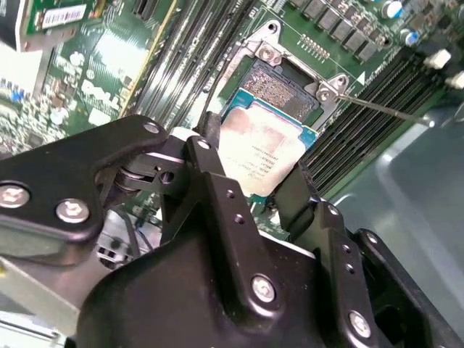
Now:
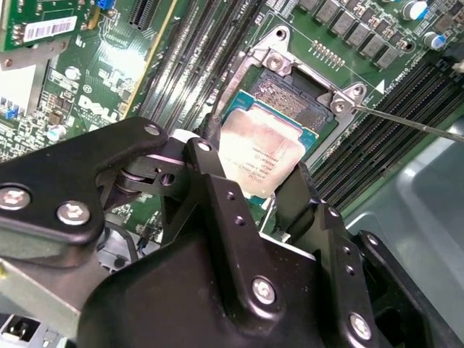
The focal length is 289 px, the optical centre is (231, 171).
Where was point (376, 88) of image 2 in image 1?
[357, 79]
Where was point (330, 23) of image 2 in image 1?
[316, 19]
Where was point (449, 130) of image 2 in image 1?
[422, 118]
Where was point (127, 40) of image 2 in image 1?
[130, 29]
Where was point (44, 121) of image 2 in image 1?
[47, 104]
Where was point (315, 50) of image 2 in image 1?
[303, 43]
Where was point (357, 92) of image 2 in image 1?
[341, 82]
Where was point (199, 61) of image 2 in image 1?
[197, 51]
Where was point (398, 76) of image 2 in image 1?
[377, 69]
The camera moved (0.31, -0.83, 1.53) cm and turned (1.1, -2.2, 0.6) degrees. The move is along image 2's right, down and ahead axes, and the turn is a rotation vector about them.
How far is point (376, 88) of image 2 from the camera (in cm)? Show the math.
In image 1: (357, 79)
Lens distortion: small
Without the rotation = (357, 79) rotated by (-1.1, 2.2, -0.6) degrees = (369, 82)
Shift in x = 369 − 376 = -7 px, too small to triangulate
Estimated depth ≈ 16.6 cm
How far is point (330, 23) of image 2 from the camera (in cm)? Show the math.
In image 1: (316, 19)
Lens distortion: small
Without the rotation = (316, 19) rotated by (-1.1, 2.2, -0.6) degrees = (326, 23)
Shift in x = 326 − 330 = -4 px, too small to triangulate
Estimated depth ≈ 14.9 cm
